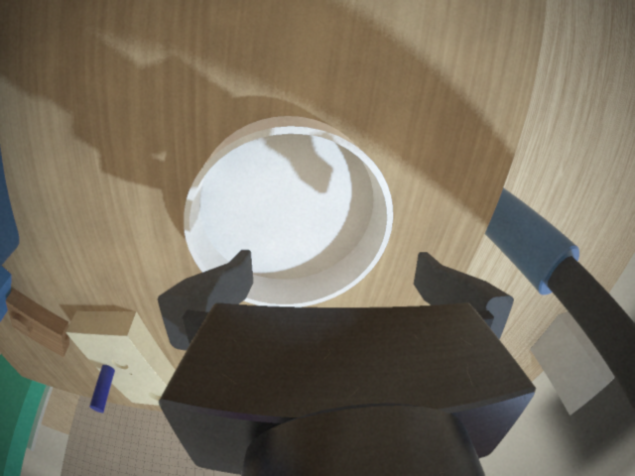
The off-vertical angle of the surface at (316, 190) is 90 degrees.
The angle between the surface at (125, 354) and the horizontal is 0 degrees.
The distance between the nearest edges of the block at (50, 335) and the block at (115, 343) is 30 mm.
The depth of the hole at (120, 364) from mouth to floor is 4 mm.
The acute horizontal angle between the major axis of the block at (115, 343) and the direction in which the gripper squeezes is 89 degrees.
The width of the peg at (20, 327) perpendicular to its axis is 31 mm.
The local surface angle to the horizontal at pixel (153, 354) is 90 degrees.
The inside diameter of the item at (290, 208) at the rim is 126 mm.
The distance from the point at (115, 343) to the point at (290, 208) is 226 mm.
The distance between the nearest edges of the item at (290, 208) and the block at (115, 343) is 128 mm.
